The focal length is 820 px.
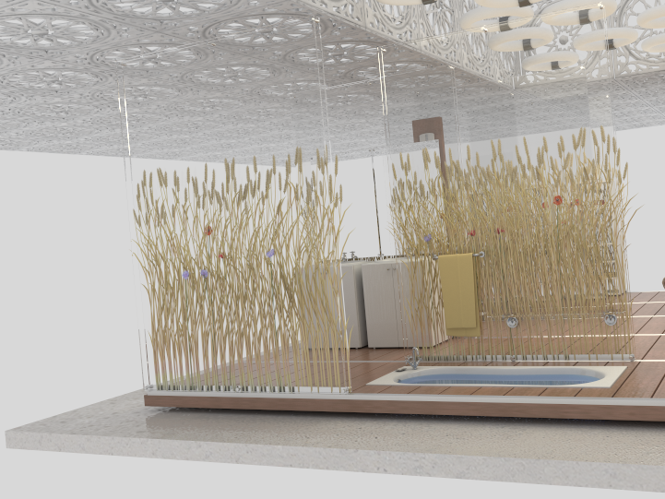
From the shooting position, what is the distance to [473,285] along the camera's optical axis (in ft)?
20.8

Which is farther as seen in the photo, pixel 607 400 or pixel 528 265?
pixel 528 265

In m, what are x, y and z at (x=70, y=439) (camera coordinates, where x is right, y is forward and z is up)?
(-1.88, 5.93, -1.36)

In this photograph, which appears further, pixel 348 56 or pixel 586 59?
pixel 348 56

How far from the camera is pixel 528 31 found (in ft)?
20.0

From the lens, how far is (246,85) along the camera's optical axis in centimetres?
584

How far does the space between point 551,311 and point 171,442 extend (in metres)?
2.92

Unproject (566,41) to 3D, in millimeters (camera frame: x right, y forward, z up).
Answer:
(1727, 5976, 1530)

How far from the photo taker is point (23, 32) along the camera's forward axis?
239 inches

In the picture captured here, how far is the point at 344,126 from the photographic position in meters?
8.29

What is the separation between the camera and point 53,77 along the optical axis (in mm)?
7642

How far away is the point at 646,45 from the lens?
31.8ft

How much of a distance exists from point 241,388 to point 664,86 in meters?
8.45

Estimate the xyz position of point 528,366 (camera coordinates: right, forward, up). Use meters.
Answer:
(1.44, 6.02, -0.86)

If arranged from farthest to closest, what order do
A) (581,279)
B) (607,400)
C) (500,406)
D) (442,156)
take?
(442,156) > (581,279) > (500,406) > (607,400)

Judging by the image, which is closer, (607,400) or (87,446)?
(607,400)

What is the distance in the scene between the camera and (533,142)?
6139 millimetres

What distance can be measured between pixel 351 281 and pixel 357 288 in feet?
0.28

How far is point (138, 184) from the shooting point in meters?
6.37

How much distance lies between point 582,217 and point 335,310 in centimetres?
198

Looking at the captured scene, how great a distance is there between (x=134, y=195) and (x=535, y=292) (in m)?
3.19

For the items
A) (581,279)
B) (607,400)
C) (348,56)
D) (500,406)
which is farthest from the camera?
(348,56)

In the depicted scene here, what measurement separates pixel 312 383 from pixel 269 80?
2145 mm
